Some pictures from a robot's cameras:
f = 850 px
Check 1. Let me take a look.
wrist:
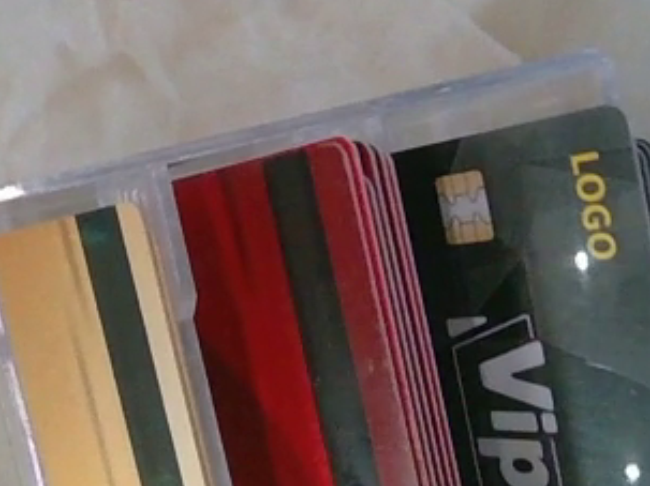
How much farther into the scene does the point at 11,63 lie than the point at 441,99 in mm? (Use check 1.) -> About 47 millimetres.
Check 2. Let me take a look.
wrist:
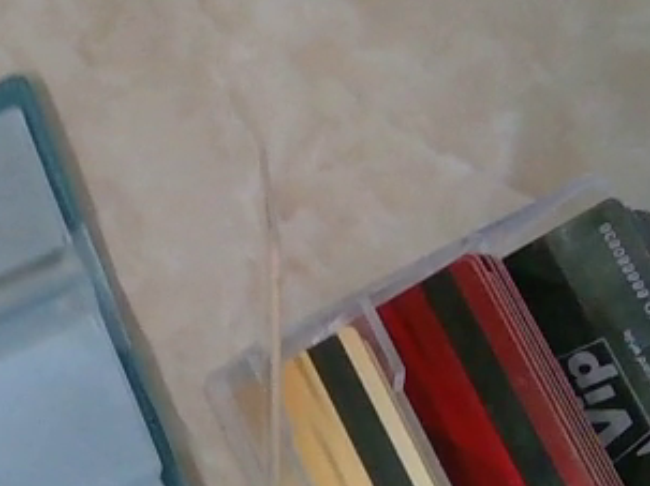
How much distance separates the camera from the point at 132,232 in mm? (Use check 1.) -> The depth is 135 millimetres.
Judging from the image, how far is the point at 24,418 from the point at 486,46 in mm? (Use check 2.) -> Straight line: 193 millimetres.
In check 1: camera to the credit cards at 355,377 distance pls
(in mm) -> 128 millimetres from the camera.
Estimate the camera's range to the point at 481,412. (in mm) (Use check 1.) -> Somewhere near 136 millimetres.
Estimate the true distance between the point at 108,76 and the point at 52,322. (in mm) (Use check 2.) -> Somewhere around 87 millimetres.
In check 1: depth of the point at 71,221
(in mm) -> The point at 71,221 sits about 144 millimetres away.
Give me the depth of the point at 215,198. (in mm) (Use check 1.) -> About 137 millimetres.
